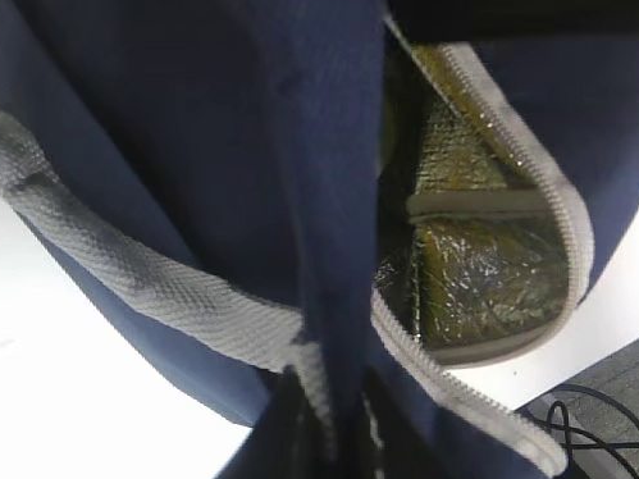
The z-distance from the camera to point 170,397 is 11.9 inches.
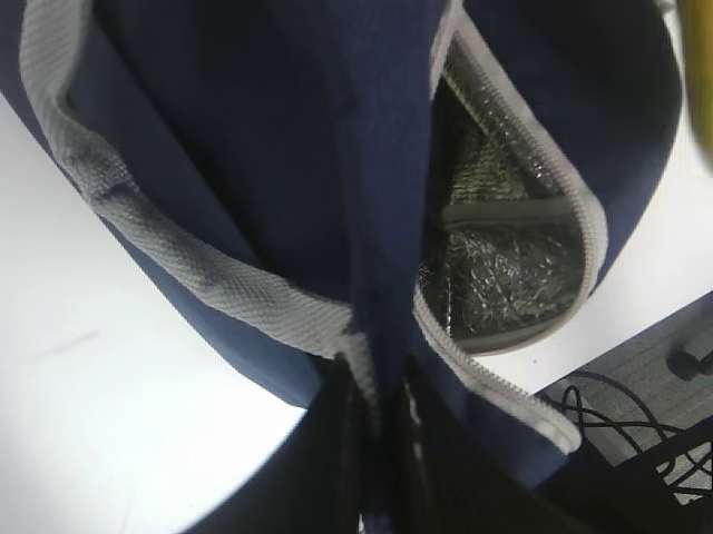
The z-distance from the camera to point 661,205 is 15.4 inches.
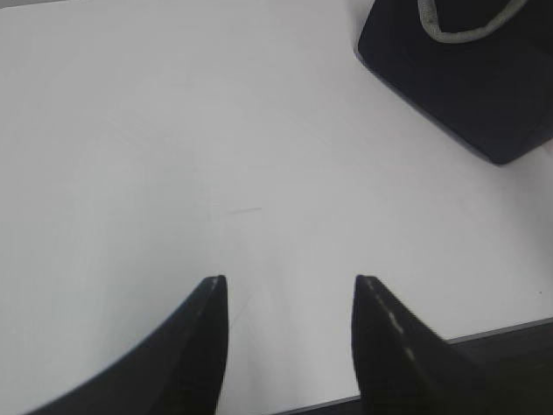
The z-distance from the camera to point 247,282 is 15.5 inches.
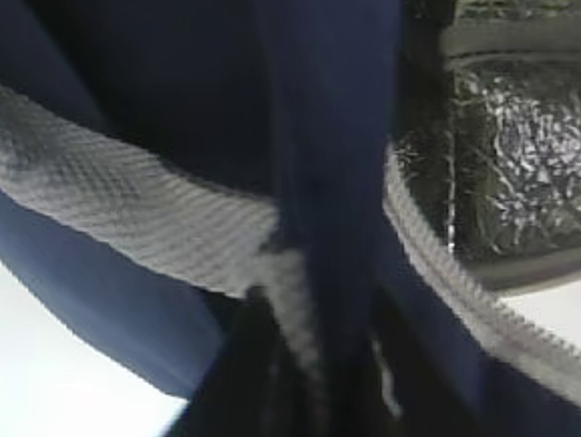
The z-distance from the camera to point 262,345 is 4.0 inches.
